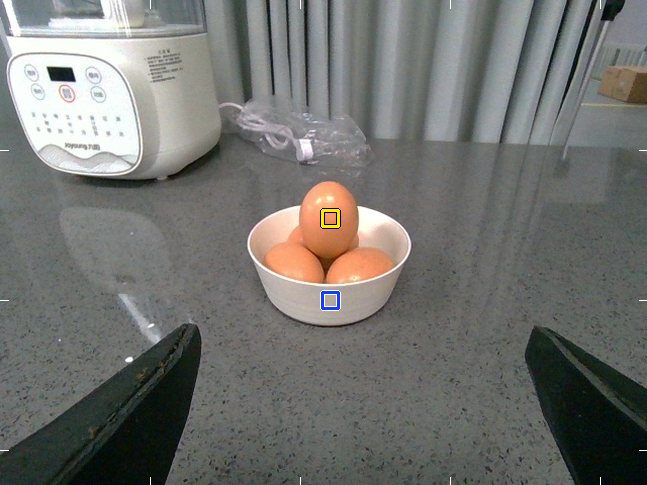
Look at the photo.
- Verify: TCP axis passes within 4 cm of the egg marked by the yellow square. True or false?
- false
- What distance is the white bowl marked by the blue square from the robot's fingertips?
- 15.9 cm
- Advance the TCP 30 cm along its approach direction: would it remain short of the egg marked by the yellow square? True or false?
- false
